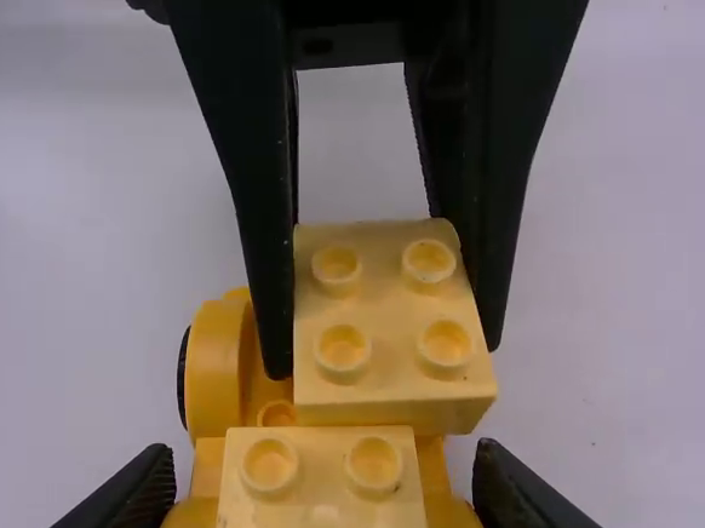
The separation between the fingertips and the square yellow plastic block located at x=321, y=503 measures 0.02 m.
